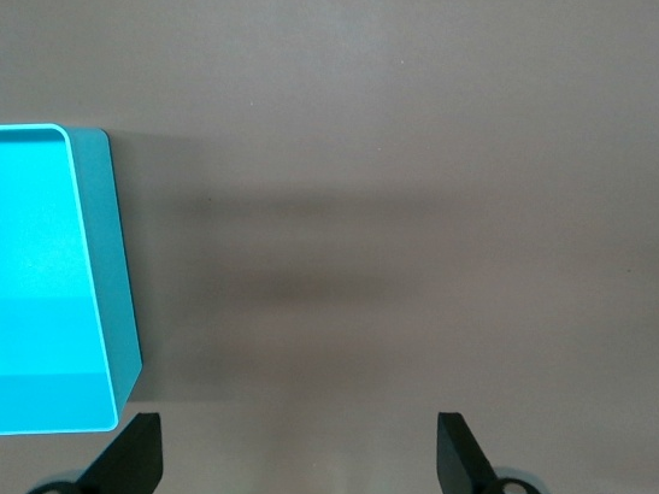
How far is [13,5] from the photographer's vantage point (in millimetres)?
463

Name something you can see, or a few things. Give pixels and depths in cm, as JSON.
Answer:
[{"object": "bin", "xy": [13, 262], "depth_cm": 54.6}]

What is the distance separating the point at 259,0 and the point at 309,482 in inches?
24.09

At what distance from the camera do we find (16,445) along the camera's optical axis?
62.4 centimetres

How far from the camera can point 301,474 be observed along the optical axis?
2.137ft

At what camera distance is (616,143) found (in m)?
0.52

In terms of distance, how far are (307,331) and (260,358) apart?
0.231ft

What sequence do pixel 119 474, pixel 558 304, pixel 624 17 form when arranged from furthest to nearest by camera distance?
pixel 558 304 > pixel 624 17 > pixel 119 474

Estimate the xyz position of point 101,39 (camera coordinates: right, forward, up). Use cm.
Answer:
(-23.4, 47.4, 21.3)

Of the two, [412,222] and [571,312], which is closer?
[412,222]

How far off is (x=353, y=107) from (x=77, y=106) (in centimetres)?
29.5

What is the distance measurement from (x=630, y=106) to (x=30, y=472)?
0.89 metres

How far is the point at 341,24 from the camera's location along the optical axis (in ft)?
1.56

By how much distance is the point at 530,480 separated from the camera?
0.67 m

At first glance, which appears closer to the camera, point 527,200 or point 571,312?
point 527,200

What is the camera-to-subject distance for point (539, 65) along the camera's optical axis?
1.618ft

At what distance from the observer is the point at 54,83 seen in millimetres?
486

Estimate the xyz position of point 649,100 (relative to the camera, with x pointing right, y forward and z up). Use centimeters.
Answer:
(35.3, 50.8, 16.1)
